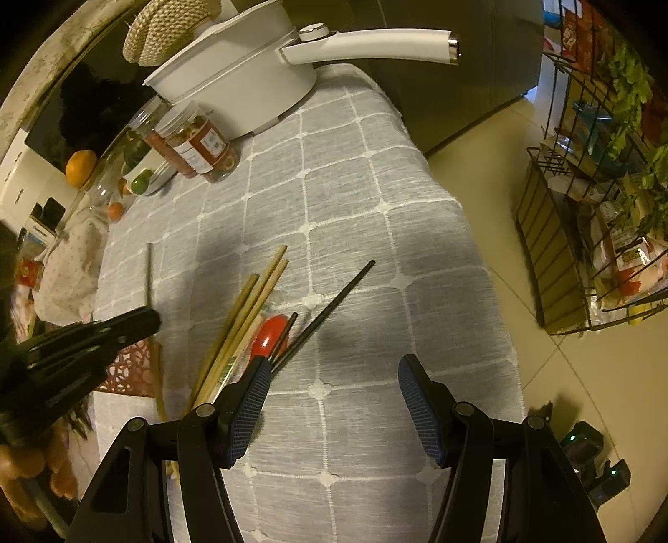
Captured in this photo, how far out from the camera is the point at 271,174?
0.266 m

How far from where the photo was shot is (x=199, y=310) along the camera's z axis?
239 mm

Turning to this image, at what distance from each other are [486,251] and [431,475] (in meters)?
0.471

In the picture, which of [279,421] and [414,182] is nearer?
[279,421]

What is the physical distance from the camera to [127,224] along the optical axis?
368 millimetres

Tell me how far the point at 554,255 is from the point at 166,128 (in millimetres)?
556

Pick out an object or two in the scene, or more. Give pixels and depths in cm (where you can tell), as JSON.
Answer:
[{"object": "chopstick", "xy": [148, 271], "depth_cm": 29.1}, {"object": "long handle", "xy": [390, 46]}]

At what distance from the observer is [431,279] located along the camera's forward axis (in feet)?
0.582

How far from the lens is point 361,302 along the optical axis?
7.46 inches

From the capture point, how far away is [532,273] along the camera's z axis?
0.423 meters

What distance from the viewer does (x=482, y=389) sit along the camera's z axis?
0.467 feet

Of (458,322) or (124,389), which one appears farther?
(124,389)

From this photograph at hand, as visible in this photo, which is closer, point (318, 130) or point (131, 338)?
point (131, 338)

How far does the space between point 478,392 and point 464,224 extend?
0.130m

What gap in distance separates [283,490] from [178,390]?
14.8 centimetres

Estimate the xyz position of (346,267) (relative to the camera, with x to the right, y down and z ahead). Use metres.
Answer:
(0.008, -0.020, 0.202)

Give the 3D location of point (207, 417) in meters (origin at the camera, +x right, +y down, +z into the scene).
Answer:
(-0.042, 0.041, 0.070)

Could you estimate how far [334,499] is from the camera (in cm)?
14.4
